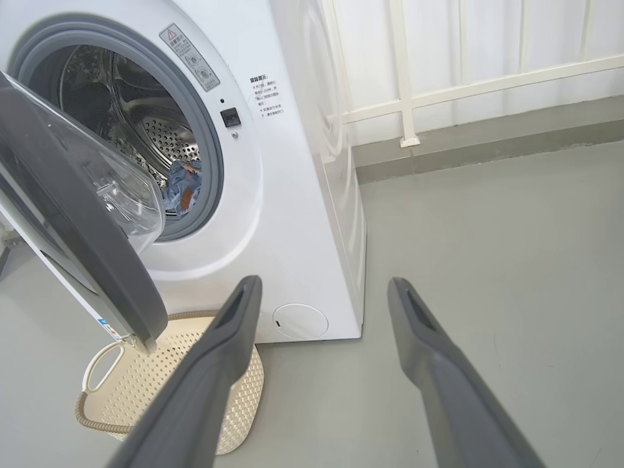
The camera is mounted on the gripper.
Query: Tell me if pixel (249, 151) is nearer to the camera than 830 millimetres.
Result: Yes
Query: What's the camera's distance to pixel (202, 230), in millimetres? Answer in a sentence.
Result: The camera sees pixel (202, 230) at a depth of 527 millimetres.
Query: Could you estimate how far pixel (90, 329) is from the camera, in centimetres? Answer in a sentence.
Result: In this image, the depth of pixel (90, 329) is roughly 86.8 centimetres.
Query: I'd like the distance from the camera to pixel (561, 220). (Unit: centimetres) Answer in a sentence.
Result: Pixel (561, 220) sits 75.5 centimetres from the camera.
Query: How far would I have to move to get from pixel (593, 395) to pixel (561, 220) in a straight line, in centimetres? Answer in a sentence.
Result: Going straight from pixel (593, 395) to pixel (561, 220) covers 47.1 centimetres.
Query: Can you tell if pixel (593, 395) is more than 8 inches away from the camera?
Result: Yes
